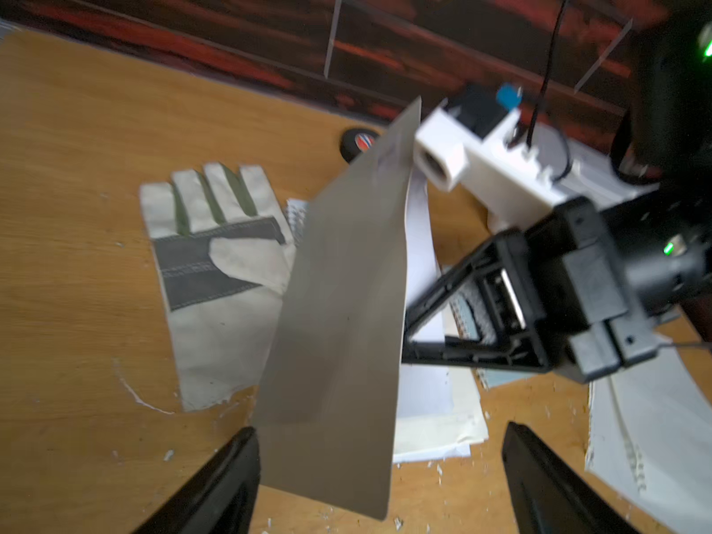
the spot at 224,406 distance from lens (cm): 25.5
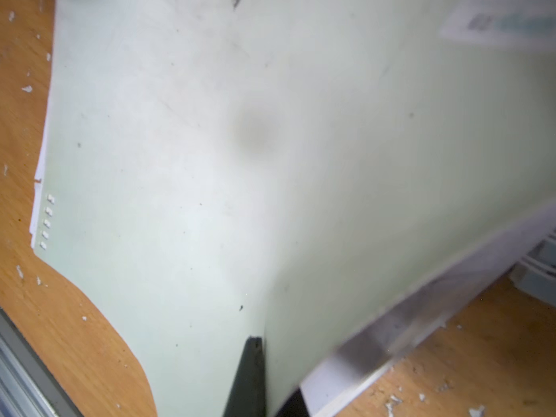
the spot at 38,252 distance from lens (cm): 19.0
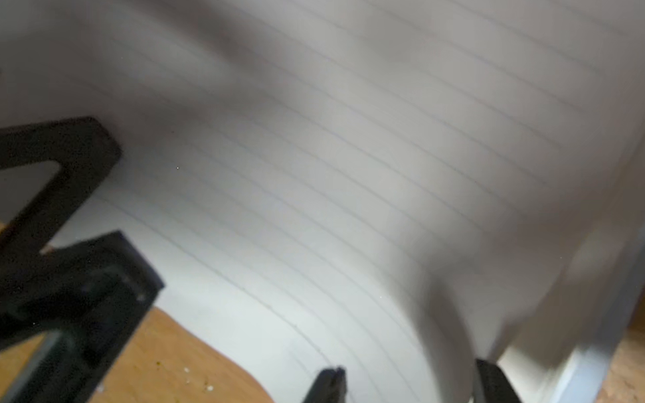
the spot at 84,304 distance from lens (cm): 9.3
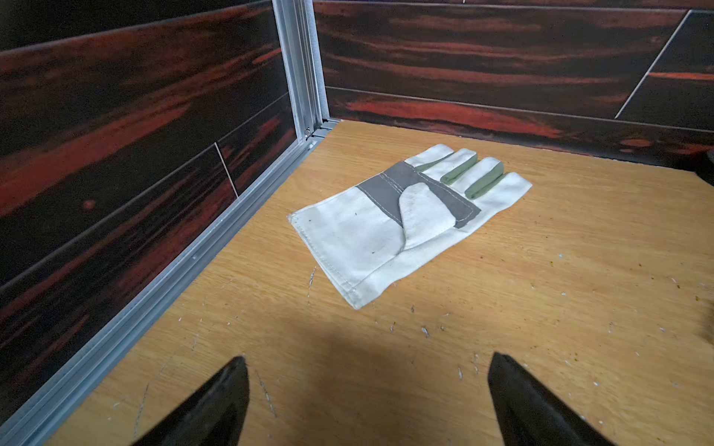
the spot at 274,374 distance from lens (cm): 16.9
